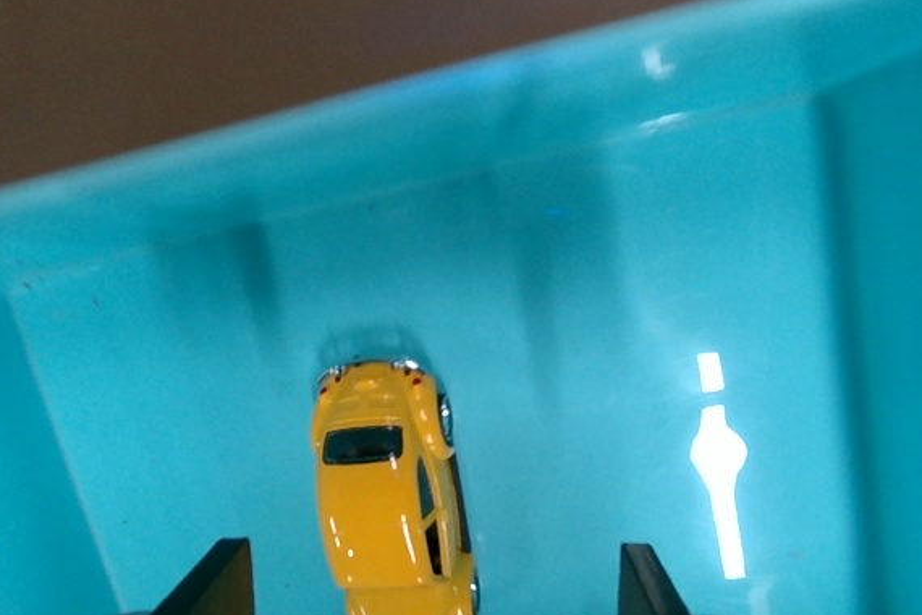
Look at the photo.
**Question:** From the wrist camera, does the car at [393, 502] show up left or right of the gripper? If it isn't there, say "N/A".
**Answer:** Left.

